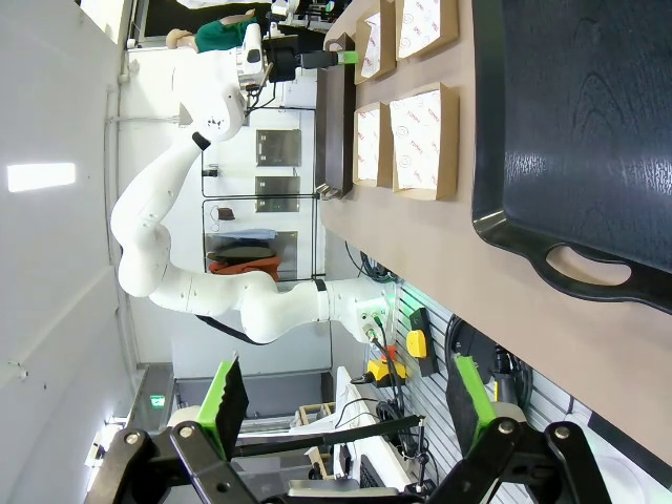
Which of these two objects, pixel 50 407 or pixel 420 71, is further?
pixel 50 407

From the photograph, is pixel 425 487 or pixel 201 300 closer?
pixel 425 487

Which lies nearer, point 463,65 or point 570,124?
point 570,124

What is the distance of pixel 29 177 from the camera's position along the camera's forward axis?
1928mm

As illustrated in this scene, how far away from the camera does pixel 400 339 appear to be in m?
0.930

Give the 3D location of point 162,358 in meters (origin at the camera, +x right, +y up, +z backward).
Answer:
(-2.211, -1.208, -4.257)

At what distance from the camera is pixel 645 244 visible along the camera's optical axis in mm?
200

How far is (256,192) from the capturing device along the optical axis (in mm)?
4216

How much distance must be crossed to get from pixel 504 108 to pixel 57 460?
122.15 inches

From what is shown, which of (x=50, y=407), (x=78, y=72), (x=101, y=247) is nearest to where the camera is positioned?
(x=50, y=407)

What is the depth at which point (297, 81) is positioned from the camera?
404.1 centimetres

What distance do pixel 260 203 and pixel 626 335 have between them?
13.940ft

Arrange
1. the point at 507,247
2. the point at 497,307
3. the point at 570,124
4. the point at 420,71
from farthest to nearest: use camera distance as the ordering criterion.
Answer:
the point at 420,71 → the point at 497,307 → the point at 507,247 → the point at 570,124

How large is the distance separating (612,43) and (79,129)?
3.710 metres

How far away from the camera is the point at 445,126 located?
42.2 cm

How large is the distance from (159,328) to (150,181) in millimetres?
4041

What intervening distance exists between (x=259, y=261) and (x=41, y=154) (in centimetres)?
260.2

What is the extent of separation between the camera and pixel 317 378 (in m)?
4.805

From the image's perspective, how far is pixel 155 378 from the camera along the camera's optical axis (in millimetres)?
4340

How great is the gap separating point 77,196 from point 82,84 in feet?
3.408

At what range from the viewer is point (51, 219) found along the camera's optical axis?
230.3cm

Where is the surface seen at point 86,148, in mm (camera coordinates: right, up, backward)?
(-2392, 1056, -2918)

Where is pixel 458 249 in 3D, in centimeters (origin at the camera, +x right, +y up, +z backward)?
(14.1, 1.4, -44.5)
